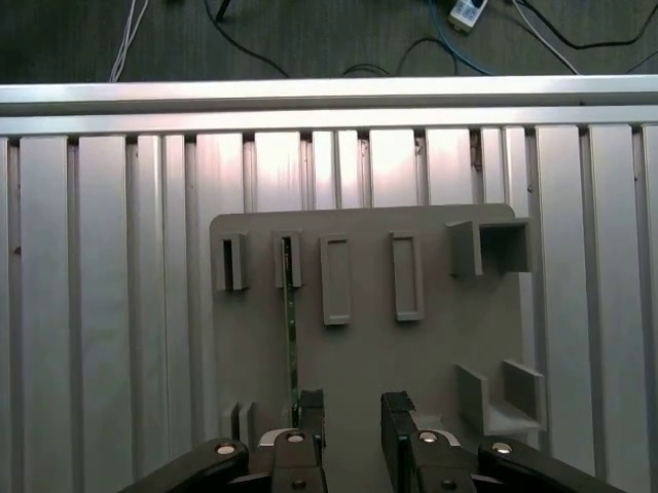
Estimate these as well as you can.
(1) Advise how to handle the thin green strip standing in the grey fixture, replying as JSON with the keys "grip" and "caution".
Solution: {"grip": "Hold it lightly by its edges", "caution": "Lift it straight out of the slots without bending it"}
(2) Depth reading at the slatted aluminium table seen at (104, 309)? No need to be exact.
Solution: 273 mm
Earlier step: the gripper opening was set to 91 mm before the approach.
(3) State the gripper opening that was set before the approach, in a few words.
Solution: 91 mm
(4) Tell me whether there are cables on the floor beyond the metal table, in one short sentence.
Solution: Yes, there are several cables on the floor.
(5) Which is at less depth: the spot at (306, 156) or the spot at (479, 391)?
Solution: the spot at (479, 391)
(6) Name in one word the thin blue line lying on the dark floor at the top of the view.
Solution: Cable
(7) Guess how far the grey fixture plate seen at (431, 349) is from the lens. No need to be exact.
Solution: 273 mm
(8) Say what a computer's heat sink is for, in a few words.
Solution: Drawing heat away from components
